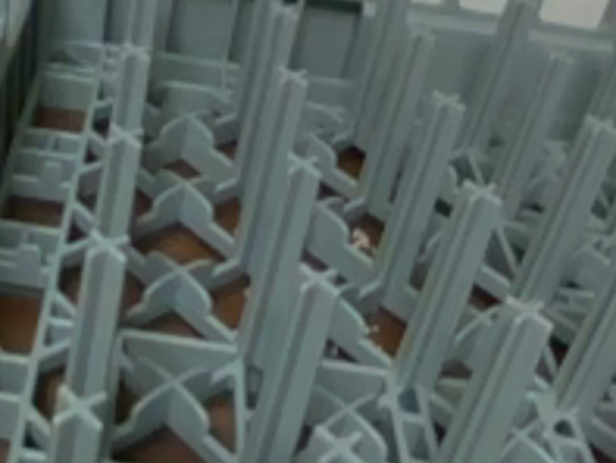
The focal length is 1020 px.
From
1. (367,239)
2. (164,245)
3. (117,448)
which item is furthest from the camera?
(367,239)

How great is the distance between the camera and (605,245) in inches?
17.59

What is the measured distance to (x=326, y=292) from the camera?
0.894ft

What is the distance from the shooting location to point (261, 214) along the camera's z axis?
0.38m

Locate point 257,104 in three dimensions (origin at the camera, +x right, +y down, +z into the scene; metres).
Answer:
(-0.022, -0.055, 0.438)

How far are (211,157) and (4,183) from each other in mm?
89

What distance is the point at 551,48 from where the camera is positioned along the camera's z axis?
0.48 m

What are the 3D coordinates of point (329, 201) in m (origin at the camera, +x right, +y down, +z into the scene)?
(0.008, -0.013, 0.442)

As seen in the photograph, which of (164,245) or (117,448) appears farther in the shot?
(164,245)

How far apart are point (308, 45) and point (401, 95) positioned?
0.188 ft

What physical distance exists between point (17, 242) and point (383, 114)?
17.9cm

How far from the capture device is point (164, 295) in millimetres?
348

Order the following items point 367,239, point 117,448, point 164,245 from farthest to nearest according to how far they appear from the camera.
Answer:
point 367,239, point 164,245, point 117,448

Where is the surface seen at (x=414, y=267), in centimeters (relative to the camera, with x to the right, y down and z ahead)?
(3.8, 1.2, 39.5)

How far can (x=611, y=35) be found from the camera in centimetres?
49.3

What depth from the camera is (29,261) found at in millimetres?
358

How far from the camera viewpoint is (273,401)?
0.942 ft

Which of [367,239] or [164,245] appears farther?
[367,239]

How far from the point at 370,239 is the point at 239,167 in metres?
0.06

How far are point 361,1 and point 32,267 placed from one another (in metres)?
0.22

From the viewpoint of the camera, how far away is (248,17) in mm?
480

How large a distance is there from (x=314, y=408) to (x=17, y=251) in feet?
0.39
